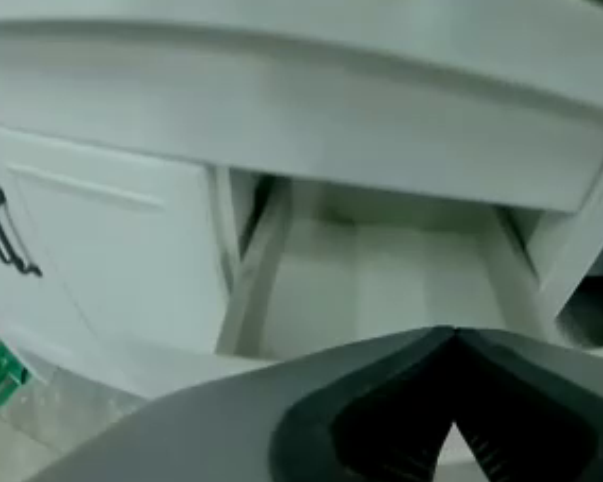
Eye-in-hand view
<question>When you look at this picture and think about how far things are from the camera, which would you say is nearer, the spot at pixel (156, 130) or the spot at pixel (211, 3)?</question>
<answer>the spot at pixel (211, 3)</answer>
<question>Roughly how far is the spot at pixel (177, 130) from the spot at pixel (226, 122) in the actual scene, in cm?</question>
<answer>4.2 cm</answer>
<question>how far away is the spot at pixel (546, 43) from the camera in this shot
In cm, please.</question>
<answer>10.5 cm</answer>
<question>Find the distance between the spot at pixel (226, 122) and the camera. In cm, please.</question>
<answer>21.9 cm</answer>
<question>The spot at pixel (372, 3) is how far from the camera, in cm?</question>
<answer>11.9 cm</answer>
<question>How far into the scene is the spot at pixel (181, 96), counting from the camera, in cm?</question>
<answer>21.3 cm</answer>
<question>Where along the depth axis is the spot at pixel (177, 130), counting from the camera, in cm?</question>
<answer>23.5 cm</answer>
